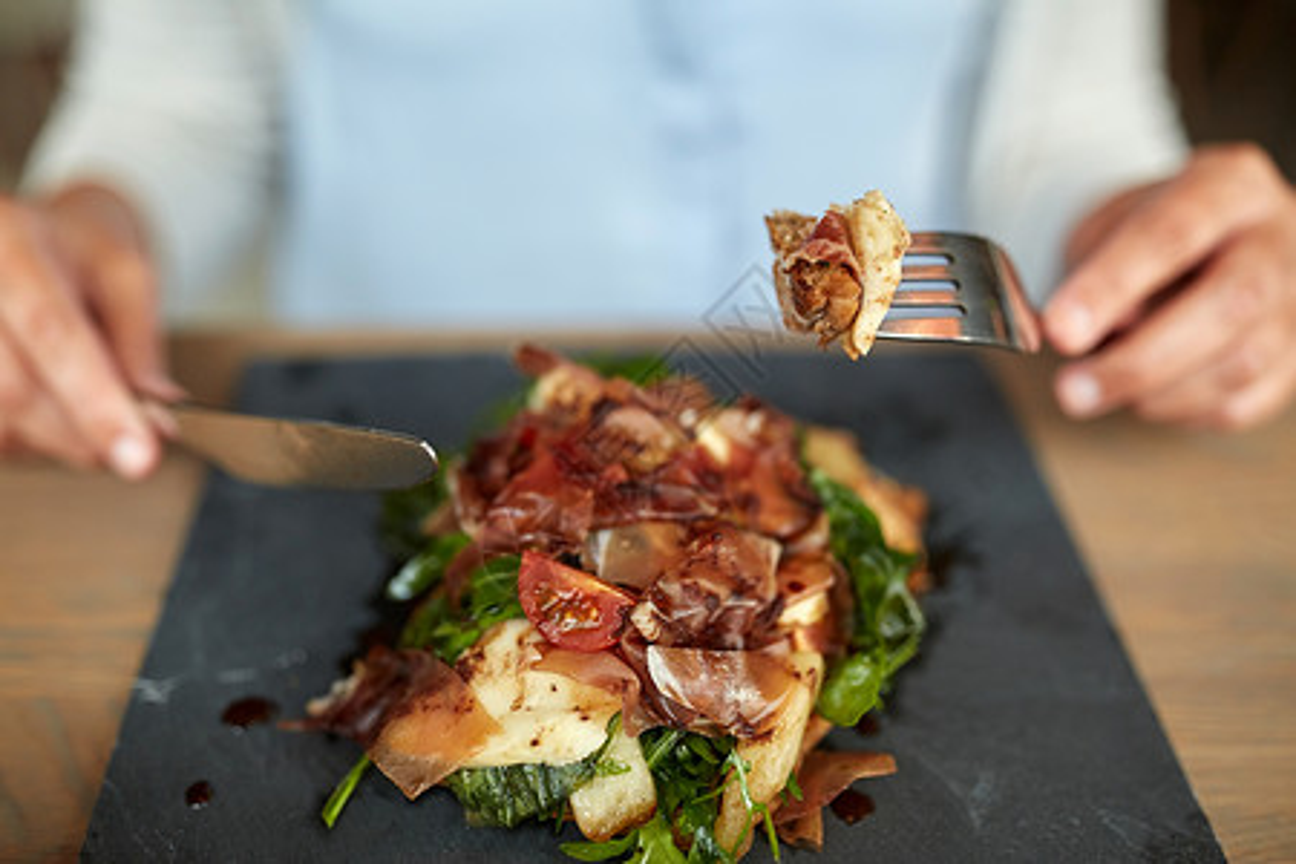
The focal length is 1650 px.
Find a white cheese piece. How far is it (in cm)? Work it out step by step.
Pixel: (534, 704)
Edges: (476, 646), (586, 756)
Apparent size = √((586 - 476)² + (756 - 646)²) = 156 px
Physical size ≈ 4.5 cm
Distance = focal length × physical size / apparent size = 1650 × 4.5 / 156 = 47.6 cm
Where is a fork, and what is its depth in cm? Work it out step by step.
Pixel: (960, 295)
Edges: (902, 277), (1038, 321)
Apparent size = √((1038 - 902)² + (321 - 277)²) = 143 px
Physical size ≈ 4.3 cm
Distance = focal length × physical size / apparent size = 1650 × 4.3 / 143 = 49.6 cm
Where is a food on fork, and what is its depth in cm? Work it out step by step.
Pixel: (839, 269)
Edges: (822, 344), (856, 200)
Apparent size = √((856 - 822)² + (344 - 200)²) = 148 px
Physical size ≈ 4.2 cm
Distance = focal length × physical size / apparent size = 1650 × 4.2 / 148 = 46.8 cm
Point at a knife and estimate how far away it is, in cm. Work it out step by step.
Pixel: (303, 450)
Edges: (168, 424), (436, 470)
Apparent size = √((436 - 168)² + (470 - 424)²) = 272 px
Physical size ≈ 9.2 cm
Distance = focal length × physical size / apparent size = 1650 × 9.2 / 272 = 55.8 cm
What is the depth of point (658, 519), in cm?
51.7
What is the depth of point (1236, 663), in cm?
56.2
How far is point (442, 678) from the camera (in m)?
0.500
